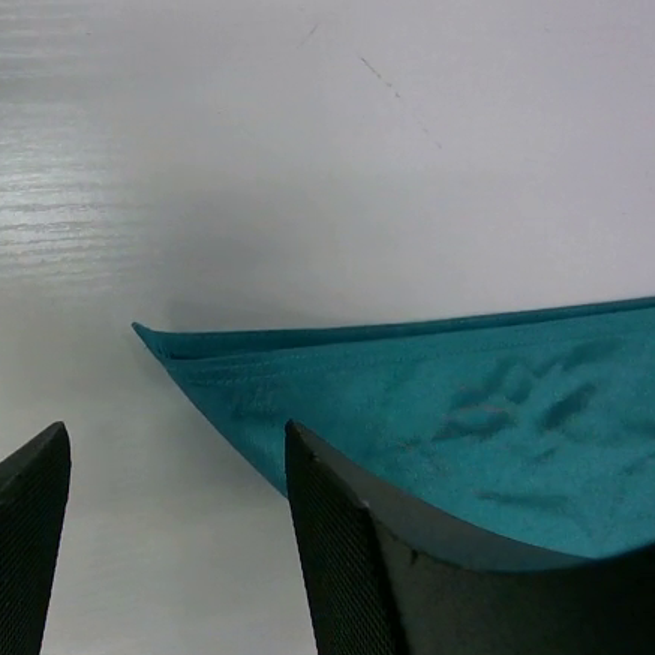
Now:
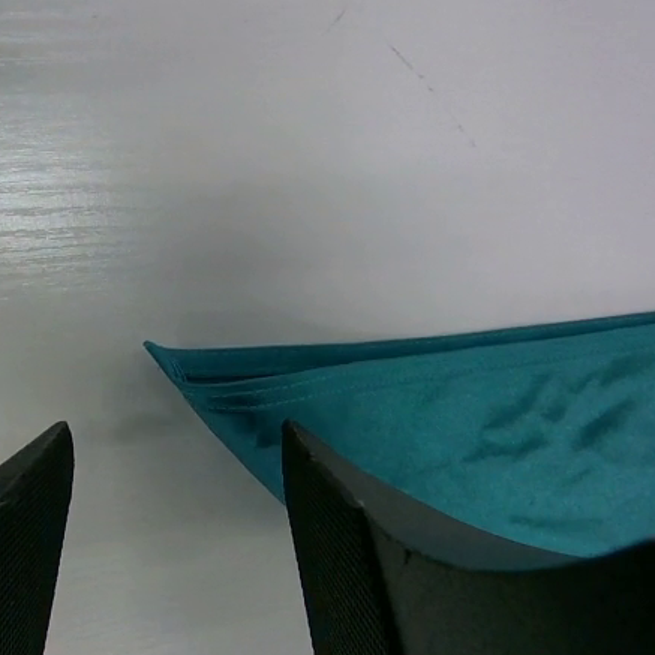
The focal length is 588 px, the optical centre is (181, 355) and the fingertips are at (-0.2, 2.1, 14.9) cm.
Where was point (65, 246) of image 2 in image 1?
[62, 239]
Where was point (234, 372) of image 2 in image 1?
[215, 352]
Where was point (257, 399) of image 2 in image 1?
[232, 374]
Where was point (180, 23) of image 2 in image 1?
[165, 38]
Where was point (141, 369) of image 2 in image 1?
[130, 348]
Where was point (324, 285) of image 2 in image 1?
[302, 274]
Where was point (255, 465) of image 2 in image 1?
[235, 436]
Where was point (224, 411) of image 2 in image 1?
[203, 384]
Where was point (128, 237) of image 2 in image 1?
[119, 231]
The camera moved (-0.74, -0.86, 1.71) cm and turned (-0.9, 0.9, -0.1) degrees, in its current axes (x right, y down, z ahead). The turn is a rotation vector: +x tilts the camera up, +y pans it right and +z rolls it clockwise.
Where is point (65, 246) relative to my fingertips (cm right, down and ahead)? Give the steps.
Match in image 1: (62, 239)
Lens distortion: small
With the camera's turn undone = (62, 239) rotated by (0.9, -0.9, 0.1) degrees = (52, 229)
Shift in y = 229 - 246 = -17 px
Pixels from centre = 229 - 355 = -126 px
Depth = (focal length * move down - pixels from centre * move ahead) / shift = (588 * (-0.86) - (-126) * 1.71) / (-17) = (-505.68 - (-215.46)) / (-17) = -290.22 / (-17) = 17.1 cm
Right of the camera = (x - centre x) * depth / focal length = (65 - 181) * 17.1 / 588 = -3.4 cm
Down from the camera = (y - centre y) * depth / focal length = (246 - 355) * 17.1 / 588 = -3.2 cm
From the fingertips = (right, down, depth) - fingertips = (-3.4, -3.2, 17.1) - (-0.2, 2.1, 14.9) = (-3.2, -5.3, 2.2) cm
Would the fingertips close on that exact spot? no
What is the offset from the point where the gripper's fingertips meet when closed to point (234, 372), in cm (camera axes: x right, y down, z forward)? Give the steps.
Match in image 1: (215, 352)
Lens distortion: small
With the camera's turn undone = (215, 352) rotated by (0.9, -0.9, 0.1) degrees = (206, 343)
Shift in y = 343 - 372 = -29 px
Pixels from centre = 343 - 355 = -12 px
Depth = (focal length * move down - pixels from centre * move ahead) / shift = (588 * (-0.86) - (-12) * 1.71) / (-29) = (-505.68 - (-20.52)) / (-29) = -485.16 / (-29) = 16.7 cm
Right of the camera = (x - centre x) * depth / focal length = (234 - 181) * 16.7 / 588 = 1.5 cm
Down from the camera = (y - centre y) * depth / focal length = (372 - 355) * 16.7 / 588 = 0.5 cm
From the fingertips = (right, down, depth) - fingertips = (1.5, 0.5, 16.7) - (-0.2, 2.1, 14.9) = (1.7, -1.6, 1.8) cm
Would the fingertips close on that exact spot? no
